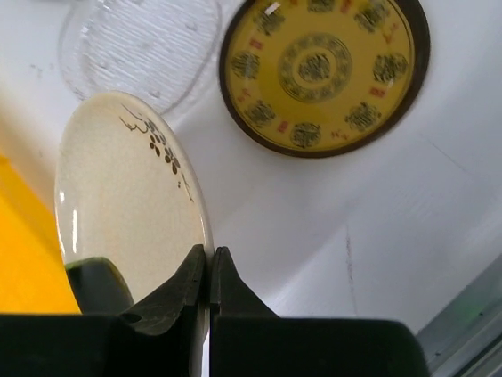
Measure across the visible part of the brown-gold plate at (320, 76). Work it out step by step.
True size ≈ 14.9 cm
Edges: (220, 78), (423, 78)
Apparent size = 423 - 220 = 203 px
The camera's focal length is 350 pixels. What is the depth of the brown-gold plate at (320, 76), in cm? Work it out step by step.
Distance from the camera = focal length · true size / apparent size = 350 · 14.9 / 203 = 25.7 cm
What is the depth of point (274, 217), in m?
0.28
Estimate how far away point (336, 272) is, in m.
0.26
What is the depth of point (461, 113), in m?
0.25
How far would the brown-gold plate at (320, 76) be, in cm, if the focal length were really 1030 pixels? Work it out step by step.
Distance from the camera = focal length · true size / apparent size = 1030 · 14.9 / 203 = 75.6 cm
